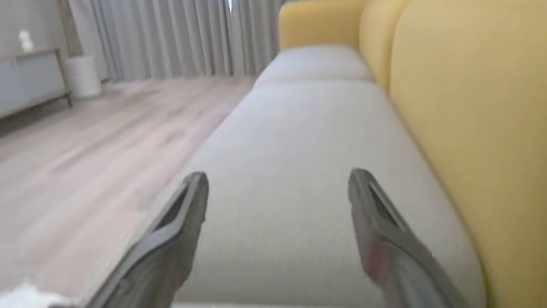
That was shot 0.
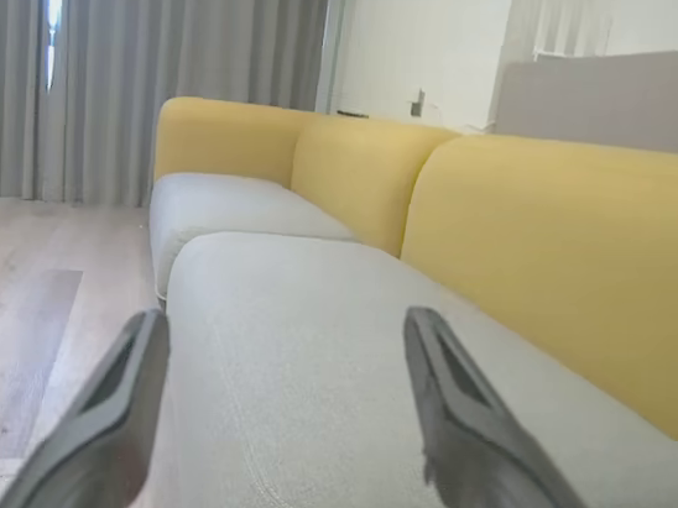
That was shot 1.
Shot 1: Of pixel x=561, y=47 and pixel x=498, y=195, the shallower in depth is pixel x=498, y=195.
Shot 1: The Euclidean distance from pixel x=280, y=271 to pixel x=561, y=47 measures 1.1 m.
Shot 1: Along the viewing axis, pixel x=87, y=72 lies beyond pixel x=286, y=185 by 0.5 m.
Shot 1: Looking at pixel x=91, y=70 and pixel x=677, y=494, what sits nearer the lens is pixel x=677, y=494.
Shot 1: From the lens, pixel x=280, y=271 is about 1.2 m away.
